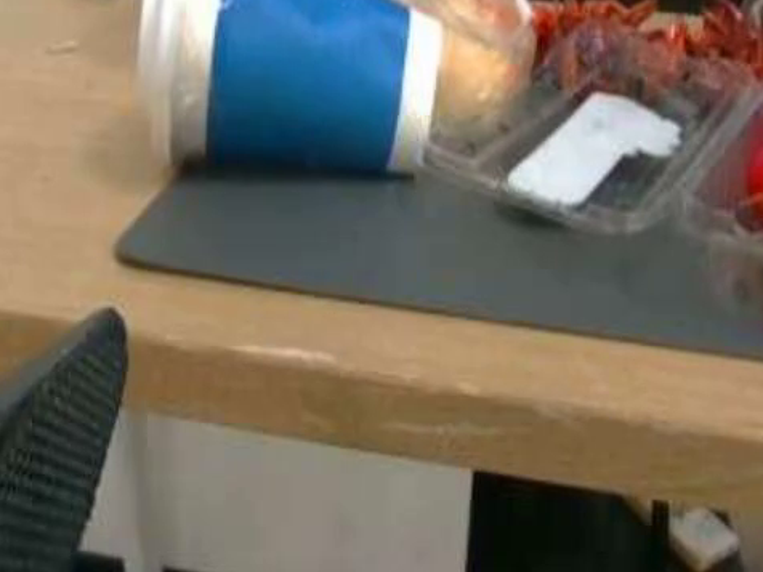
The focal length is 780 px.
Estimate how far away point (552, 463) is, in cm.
22.2
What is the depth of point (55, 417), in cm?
9.7
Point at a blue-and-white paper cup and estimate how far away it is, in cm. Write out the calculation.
Pixel: (274, 60)
Edge pixels: (142, 25), (438, 61)
Size in the image = √((438 - 142)² + (61 - 25)²) = 298 px
Actual size ≈ 11.8 cm
Depth = focal length · actual size / size in the image = 780 · 11.8 / 298 = 30.9 cm
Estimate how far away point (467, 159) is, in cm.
33.1
